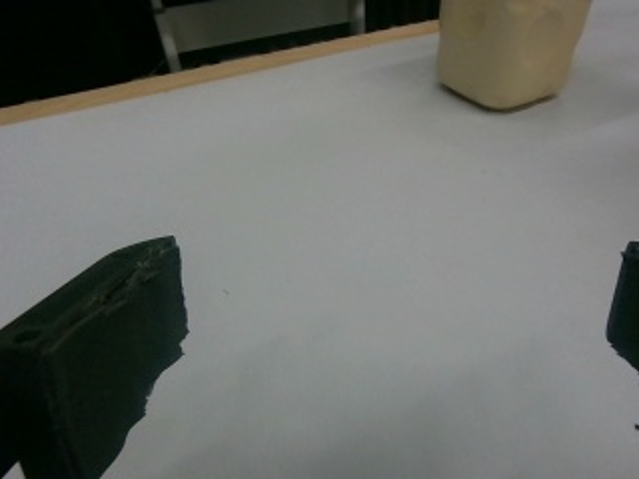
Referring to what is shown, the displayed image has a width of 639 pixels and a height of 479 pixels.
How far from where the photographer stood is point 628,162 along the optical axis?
0.254 meters

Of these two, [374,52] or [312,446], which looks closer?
[312,446]

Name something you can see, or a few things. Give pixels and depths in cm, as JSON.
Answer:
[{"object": "cup", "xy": [510, 46], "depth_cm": 27.6}]

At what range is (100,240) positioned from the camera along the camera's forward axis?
233mm

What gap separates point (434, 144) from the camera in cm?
28.3

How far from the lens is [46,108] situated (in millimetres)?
409

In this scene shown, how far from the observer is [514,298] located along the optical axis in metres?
0.183

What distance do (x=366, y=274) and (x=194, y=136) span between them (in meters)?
0.180

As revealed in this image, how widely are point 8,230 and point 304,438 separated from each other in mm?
202

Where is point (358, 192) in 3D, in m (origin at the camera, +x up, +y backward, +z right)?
(0.027, -0.249, 0.023)

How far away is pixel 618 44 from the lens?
0.402 m

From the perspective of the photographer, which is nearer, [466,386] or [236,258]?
[466,386]

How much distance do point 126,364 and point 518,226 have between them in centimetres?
19.9

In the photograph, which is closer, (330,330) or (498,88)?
(330,330)

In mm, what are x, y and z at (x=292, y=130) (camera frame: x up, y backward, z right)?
(77, -311, -18)

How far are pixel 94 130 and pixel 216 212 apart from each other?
0.150 metres

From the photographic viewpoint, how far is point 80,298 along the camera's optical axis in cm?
6.7

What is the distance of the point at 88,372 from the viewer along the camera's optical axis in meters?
0.064
